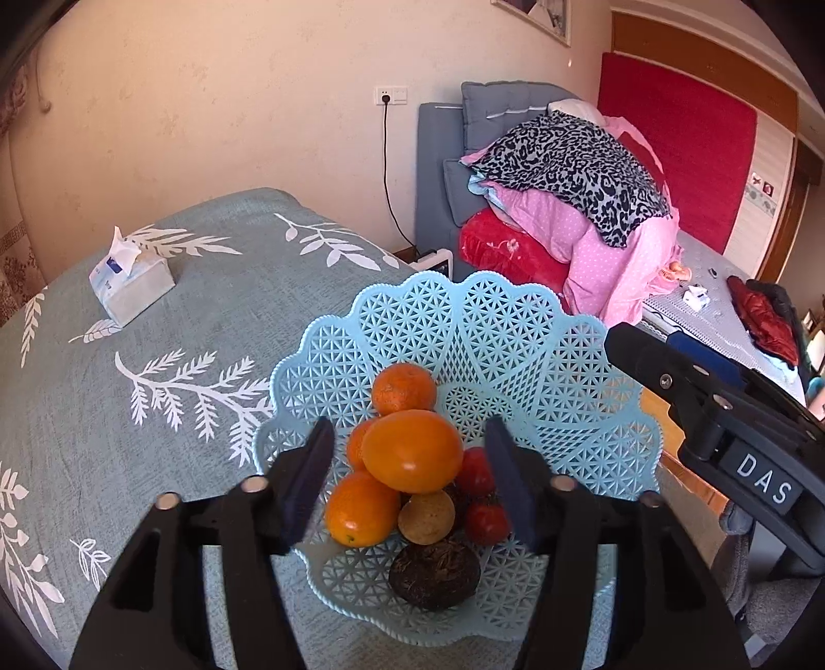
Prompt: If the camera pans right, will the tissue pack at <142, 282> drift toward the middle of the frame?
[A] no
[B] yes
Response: [A] no

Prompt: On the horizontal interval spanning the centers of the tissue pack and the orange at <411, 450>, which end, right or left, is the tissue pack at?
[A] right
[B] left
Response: [B] left

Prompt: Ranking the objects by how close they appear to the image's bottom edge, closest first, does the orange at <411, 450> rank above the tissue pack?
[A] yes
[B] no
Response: [A] yes

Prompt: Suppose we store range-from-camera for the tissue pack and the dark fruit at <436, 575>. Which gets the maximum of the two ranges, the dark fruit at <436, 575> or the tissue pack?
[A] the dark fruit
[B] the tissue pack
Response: [B] the tissue pack

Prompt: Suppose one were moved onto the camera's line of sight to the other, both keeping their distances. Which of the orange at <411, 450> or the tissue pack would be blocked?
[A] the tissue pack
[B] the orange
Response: [A] the tissue pack

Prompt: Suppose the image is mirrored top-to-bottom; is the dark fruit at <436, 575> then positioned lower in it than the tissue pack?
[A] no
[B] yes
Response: [A] no

